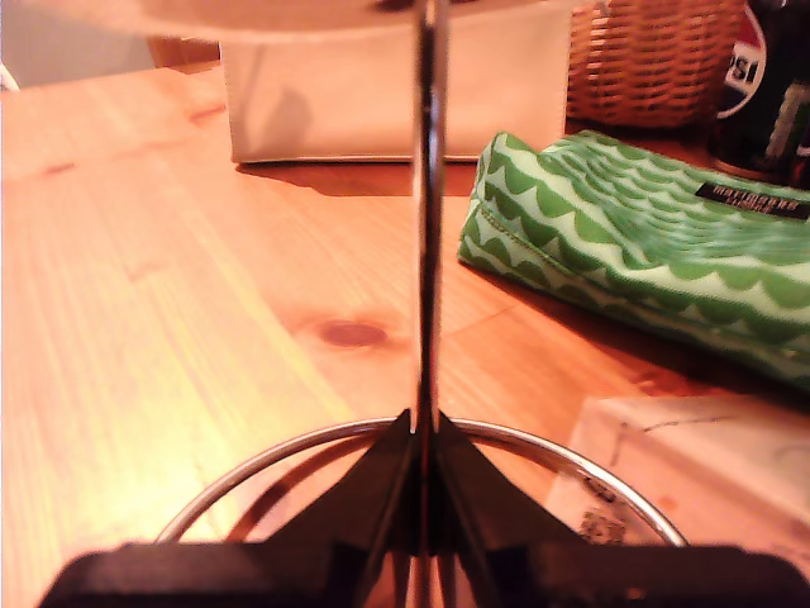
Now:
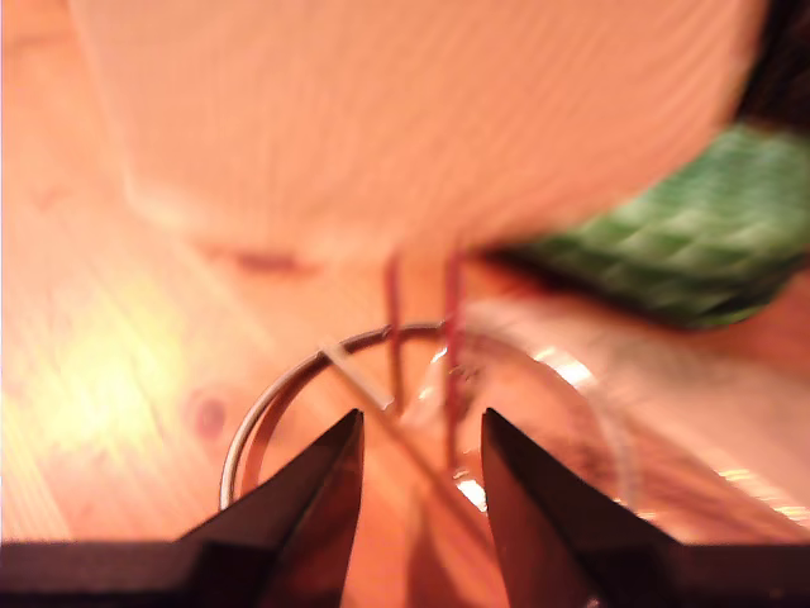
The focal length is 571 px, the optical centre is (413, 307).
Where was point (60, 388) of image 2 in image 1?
[104, 455]
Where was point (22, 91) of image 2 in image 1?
[139, 180]
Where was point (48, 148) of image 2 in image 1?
[153, 225]
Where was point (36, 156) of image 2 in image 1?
[139, 231]
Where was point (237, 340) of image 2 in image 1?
[311, 414]
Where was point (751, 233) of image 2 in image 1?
out of view
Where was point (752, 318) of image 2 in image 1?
out of view
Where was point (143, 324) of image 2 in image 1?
[210, 392]
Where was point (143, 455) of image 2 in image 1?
hidden
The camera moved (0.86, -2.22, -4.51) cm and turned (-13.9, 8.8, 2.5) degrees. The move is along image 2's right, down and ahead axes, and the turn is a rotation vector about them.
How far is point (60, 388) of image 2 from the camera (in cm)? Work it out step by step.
In image 1: (104, 455)
Lens distortion: small
Without the rotation = (104, 455) rotated by (13.9, -8.8, -2.5) degrees = (-2, 337)
Parallax in x = -2 - 60 = -62 px
Pixels from centre = -2 - 413 = -415 px
Depth = (focal length × move right - pixels from centre × move ahead) / parallax = (571 × 0.86 - (-415) × (-4.51)) / (-62) = (491.06 - 1871.65) / (-62) = -1380.59 / (-62) = 22.3 cm
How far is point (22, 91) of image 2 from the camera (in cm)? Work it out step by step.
In image 1: (139, 180)
Lens distortion: small
Without the rotation = (139, 180) rotated by (13.9, -8.8, -2.5) degrees = (-22, 18)
Parallax in y = 18 - 91 = -73 px
Pixels from centre = 18 - 307 = -289 px
Depth = (focal length × move down - pixels from centre × move ahead) / parallax = (571 × (-2.22) - (-289) × (-4.51)) / (-73) = (-1267.62 - 1303.39) / (-73) = -2571.01 / (-73) = 35.2 cm
